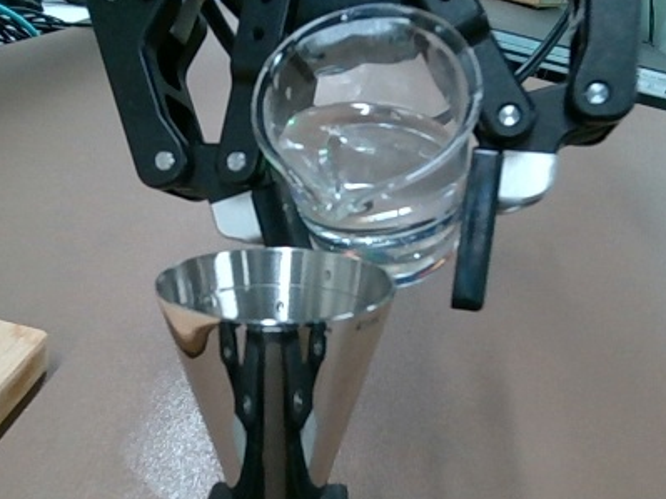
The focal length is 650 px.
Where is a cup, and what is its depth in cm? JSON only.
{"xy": [368, 95], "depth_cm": 16.4}
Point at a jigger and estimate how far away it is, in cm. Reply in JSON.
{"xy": [274, 327], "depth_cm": 11.1}
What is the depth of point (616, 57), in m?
0.159
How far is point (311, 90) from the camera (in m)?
0.167
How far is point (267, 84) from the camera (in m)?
0.163
